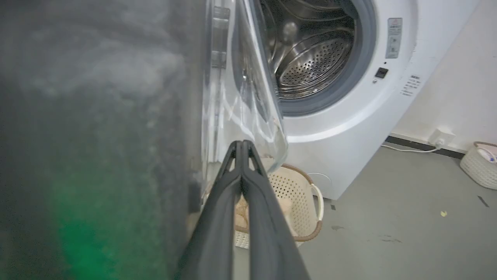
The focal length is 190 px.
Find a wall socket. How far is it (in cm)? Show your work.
Pixel: (442, 136)
Edge pixels: (435, 146), (448, 129)
Size in the image = √((448 - 435)² + (146 - 129)²) = 21 px
Actual size ≈ 12.0 cm
Distance = focal length · actual size / size in the image = 190 · 12.0 / 21 = 108.6 cm
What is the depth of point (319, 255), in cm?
56.0
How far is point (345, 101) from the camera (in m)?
0.49
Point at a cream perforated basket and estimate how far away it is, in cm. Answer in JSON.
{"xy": [292, 184], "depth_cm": 62.7}
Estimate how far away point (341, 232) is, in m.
0.63
